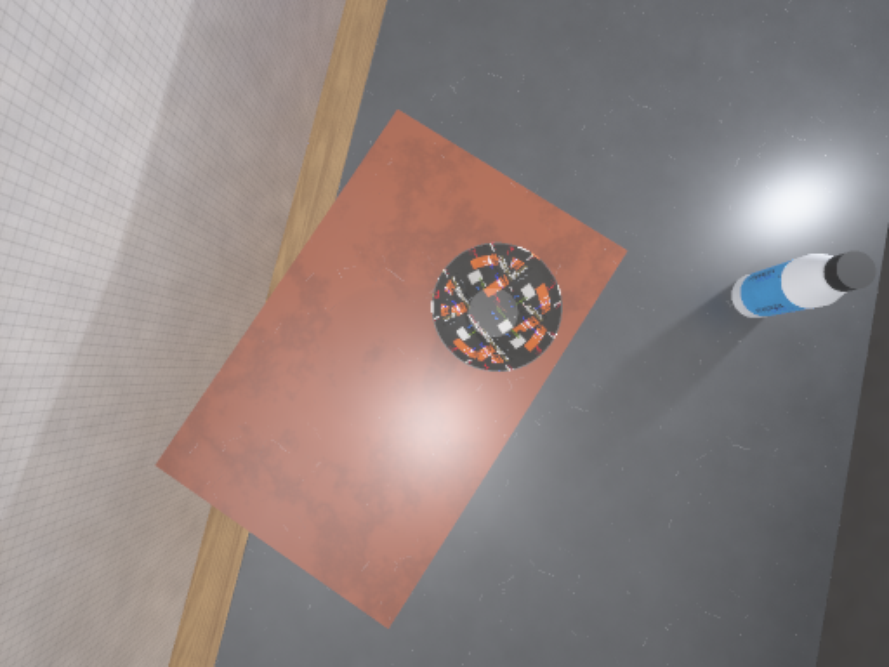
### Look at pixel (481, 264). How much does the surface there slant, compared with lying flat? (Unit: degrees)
51 deg

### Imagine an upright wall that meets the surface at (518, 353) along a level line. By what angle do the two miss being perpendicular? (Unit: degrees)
52 deg

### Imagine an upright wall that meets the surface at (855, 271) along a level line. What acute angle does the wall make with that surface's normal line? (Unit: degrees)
0 deg

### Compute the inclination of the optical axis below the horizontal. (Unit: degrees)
85 deg

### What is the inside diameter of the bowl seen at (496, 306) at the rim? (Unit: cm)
12 cm

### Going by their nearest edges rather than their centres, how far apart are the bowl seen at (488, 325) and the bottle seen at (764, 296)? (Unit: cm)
19 cm

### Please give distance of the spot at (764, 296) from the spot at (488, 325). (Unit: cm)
26 cm

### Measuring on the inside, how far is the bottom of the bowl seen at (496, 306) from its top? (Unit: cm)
4 cm

